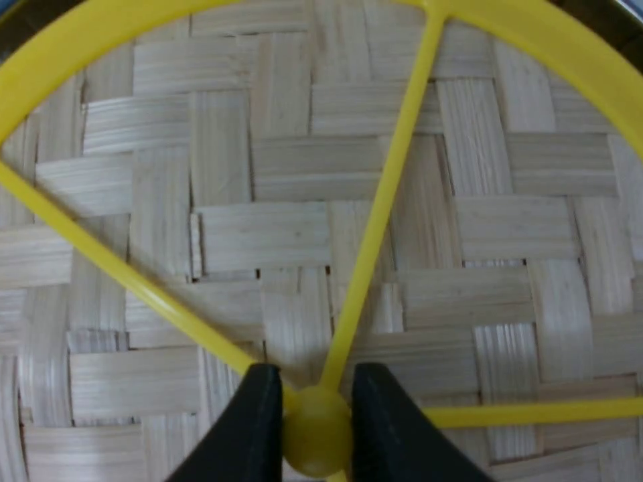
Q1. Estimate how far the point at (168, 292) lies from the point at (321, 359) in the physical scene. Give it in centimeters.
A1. roughly 3.8 cm

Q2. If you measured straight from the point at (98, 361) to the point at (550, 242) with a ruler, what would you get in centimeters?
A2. roughly 10.6 cm

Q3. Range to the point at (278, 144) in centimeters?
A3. roughly 14.3 cm

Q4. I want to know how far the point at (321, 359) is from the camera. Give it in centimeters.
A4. roughly 13.1 cm

